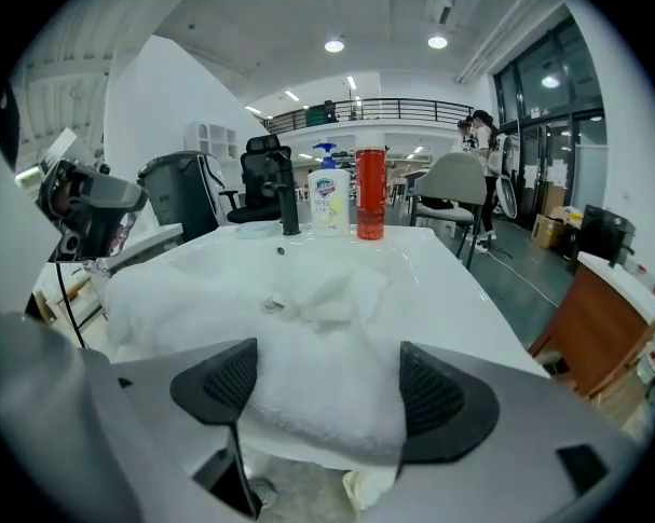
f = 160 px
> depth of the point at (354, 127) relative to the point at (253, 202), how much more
123.6 inches behind.
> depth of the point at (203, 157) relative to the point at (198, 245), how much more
27.4 inches behind.
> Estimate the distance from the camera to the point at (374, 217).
About 12.3 inches from the camera.
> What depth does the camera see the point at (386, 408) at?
The depth is 2.8 inches.
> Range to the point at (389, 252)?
Maybe 11.1 inches.
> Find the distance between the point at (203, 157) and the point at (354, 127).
I get 217.0 inches.
